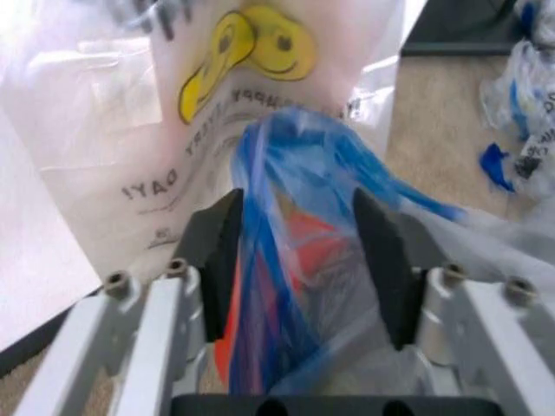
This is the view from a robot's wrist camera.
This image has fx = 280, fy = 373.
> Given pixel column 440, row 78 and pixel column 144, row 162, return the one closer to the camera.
Pixel column 144, row 162 is closer.
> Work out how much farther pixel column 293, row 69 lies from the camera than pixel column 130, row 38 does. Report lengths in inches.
Pixel column 293, row 69 sits 4.3 inches further back.
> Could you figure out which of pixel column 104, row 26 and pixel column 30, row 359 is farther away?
Pixel column 30, row 359 is further away.
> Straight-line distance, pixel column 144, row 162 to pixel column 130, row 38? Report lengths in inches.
Straight line: 3.1 inches.
